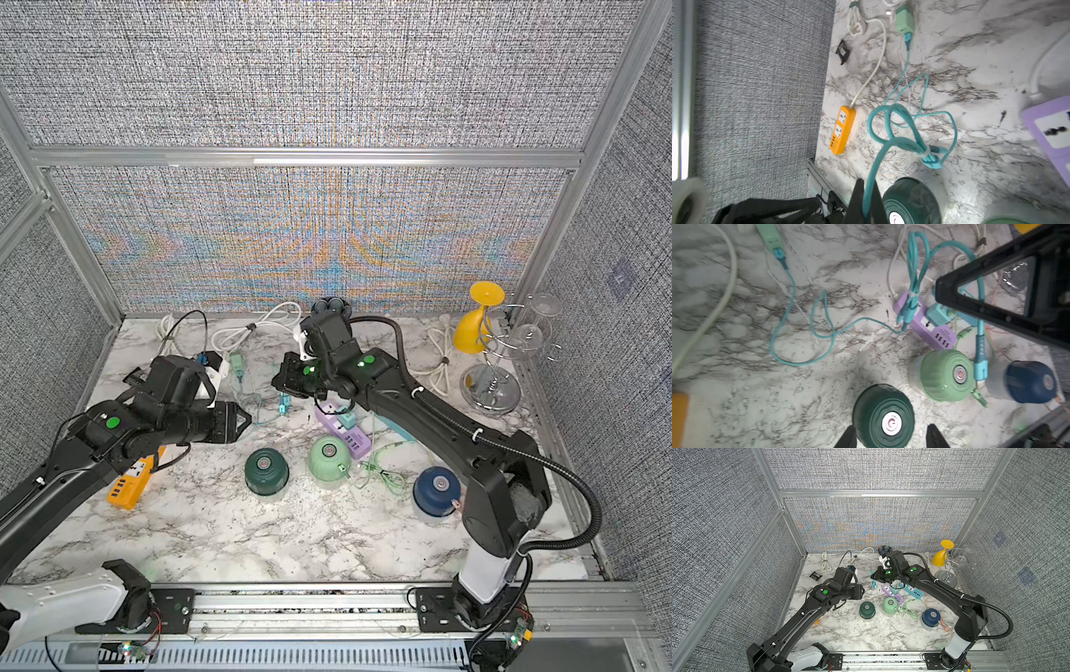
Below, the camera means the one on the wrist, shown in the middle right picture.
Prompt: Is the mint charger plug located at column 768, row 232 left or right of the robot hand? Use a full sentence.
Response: Measured against the claw, the mint charger plug located at column 768, row 232 lies left.

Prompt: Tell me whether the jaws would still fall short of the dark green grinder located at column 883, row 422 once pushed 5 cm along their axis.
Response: yes

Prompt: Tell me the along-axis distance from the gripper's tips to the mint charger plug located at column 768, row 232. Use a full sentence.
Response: The forward offset of the mint charger plug located at column 768, row 232 from the gripper's fingertips along the gripper's pointing direction is 25.3 cm.

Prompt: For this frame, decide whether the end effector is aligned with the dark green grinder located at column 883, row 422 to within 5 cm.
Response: no

